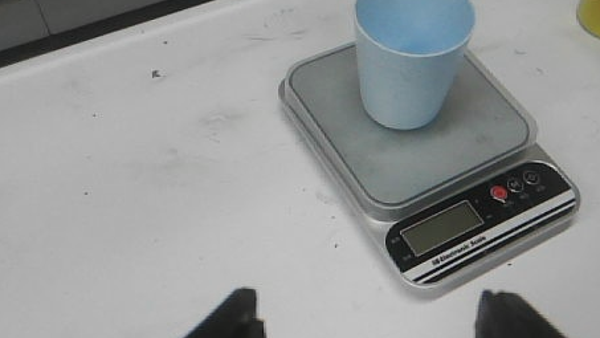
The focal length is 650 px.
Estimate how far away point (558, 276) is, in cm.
43.3
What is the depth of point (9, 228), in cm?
42.3
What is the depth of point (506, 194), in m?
0.44
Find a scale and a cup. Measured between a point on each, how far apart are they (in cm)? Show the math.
Scale: at (453, 195), depth ~ 43.6 cm
Cup: at (415, 17), depth ~ 43.3 cm
Offset across the image ~ 12.1 cm
Depth offset = 43.6 - 43.3 = 0.3 cm
Total distance = sqrt(offset across the image**2 + depth offset**2) = sqrt(12.1**2 + 0.3**2) = 12.1 cm
